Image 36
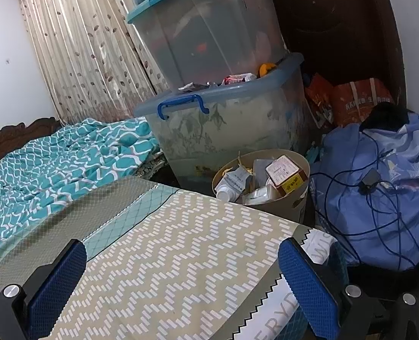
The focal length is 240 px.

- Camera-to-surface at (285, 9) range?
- ~41.6 inches
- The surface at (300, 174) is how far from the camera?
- ~15.3 inches
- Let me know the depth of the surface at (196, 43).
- ~22.3 inches
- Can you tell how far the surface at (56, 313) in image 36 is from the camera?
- ~2.6 inches
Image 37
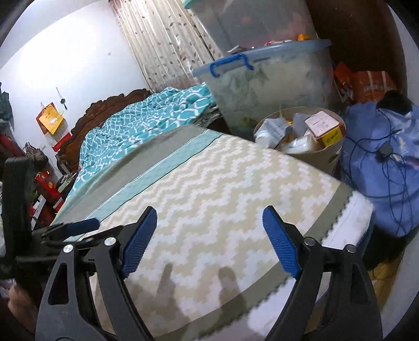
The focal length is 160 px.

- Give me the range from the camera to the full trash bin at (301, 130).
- ~12.7 inches
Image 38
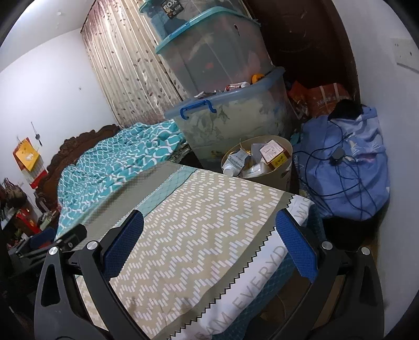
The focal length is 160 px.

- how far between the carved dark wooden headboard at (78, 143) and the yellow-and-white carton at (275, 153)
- ~99.8 inches
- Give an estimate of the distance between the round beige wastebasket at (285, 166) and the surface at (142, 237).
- ~15.0 inches
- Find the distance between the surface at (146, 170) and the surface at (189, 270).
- ~20.5 inches
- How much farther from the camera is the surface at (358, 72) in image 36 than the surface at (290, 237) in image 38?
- 35.3 inches
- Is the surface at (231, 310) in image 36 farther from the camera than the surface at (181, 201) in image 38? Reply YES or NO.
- NO
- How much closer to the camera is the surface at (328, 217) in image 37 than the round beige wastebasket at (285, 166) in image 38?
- 9.7 inches
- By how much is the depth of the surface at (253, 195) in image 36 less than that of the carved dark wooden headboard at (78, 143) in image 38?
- 52.7 inches
